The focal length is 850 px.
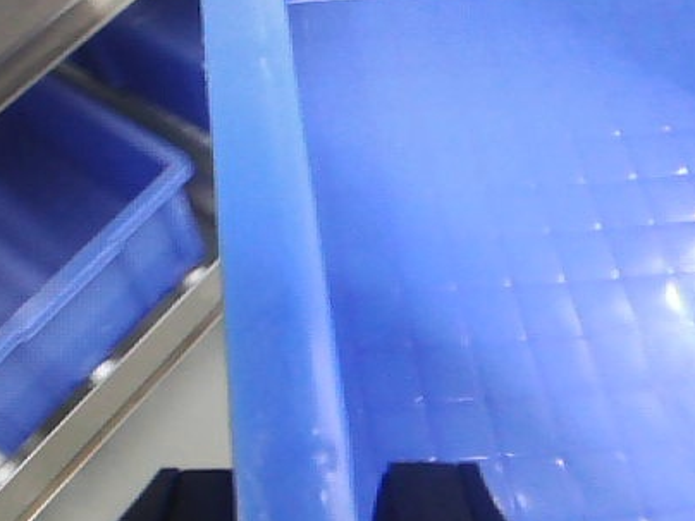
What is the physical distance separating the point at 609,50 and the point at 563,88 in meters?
0.031

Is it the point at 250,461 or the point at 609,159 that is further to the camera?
the point at 609,159

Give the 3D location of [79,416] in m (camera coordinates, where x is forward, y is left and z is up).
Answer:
(0.914, 0.292, -0.171)

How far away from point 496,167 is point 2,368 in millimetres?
588

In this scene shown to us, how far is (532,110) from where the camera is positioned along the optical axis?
1.133ft

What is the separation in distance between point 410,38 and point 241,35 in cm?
24.1

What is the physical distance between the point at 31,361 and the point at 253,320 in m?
0.756

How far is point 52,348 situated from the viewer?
809 mm

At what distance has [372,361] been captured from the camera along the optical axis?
0.926ft

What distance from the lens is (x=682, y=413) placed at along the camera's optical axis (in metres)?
0.286

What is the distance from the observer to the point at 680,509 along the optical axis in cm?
26.8

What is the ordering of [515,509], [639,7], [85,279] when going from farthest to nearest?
[85,279], [639,7], [515,509]

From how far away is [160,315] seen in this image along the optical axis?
0.966 m

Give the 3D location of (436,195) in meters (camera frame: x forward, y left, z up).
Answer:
(0.321, -0.033, 0.025)

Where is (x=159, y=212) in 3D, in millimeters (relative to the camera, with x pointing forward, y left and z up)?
(855, 191, 49)

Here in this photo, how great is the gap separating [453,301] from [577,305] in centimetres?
4.4

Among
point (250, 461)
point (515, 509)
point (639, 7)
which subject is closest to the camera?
point (250, 461)

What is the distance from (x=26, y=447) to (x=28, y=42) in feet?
1.674

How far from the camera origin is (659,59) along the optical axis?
366mm

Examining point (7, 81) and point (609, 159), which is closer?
point (609, 159)

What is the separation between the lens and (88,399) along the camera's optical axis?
91.4 centimetres

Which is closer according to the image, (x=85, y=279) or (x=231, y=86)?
(x=231, y=86)

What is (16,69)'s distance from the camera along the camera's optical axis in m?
0.494
